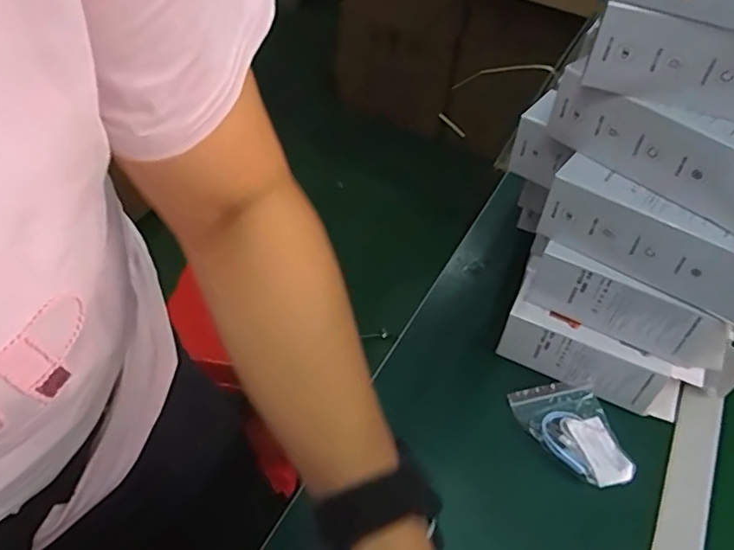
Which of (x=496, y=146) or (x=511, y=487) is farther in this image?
(x=496, y=146)

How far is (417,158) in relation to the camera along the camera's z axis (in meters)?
2.02

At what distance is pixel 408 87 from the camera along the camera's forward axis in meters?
1.96

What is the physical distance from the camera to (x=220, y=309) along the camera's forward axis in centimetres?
32.9

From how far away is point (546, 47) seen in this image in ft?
5.29

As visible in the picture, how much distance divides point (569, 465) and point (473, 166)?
4.796ft

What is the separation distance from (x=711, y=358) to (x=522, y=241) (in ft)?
1.08

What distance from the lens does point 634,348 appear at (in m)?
0.57

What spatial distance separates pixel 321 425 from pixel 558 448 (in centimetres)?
34.4

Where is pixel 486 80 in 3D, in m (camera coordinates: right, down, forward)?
(0.364, -0.588, 1.736)

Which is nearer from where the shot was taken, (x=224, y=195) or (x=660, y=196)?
(x=224, y=195)

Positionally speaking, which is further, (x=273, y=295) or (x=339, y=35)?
(x=339, y=35)

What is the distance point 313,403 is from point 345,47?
191.7 cm

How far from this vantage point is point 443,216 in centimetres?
198.8

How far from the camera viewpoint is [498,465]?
0.58m

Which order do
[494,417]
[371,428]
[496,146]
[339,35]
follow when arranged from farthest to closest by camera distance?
[339,35], [496,146], [494,417], [371,428]

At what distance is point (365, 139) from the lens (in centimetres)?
210.3

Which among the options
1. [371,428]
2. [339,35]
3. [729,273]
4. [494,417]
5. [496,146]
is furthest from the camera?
[339,35]

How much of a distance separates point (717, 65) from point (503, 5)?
1357mm

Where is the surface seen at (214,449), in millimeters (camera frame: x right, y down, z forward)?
(-160, 183, 603)

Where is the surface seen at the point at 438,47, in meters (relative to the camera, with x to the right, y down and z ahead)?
(0.229, -0.728, 1.839)

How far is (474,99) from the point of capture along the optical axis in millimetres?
1801

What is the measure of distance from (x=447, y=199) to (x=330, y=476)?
1743mm
